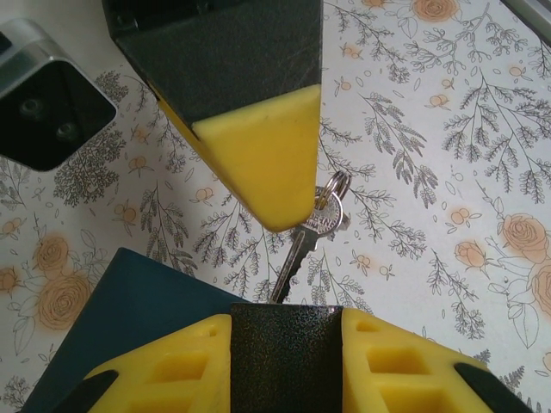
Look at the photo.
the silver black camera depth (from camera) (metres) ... 0.119
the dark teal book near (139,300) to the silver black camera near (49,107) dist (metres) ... 0.076
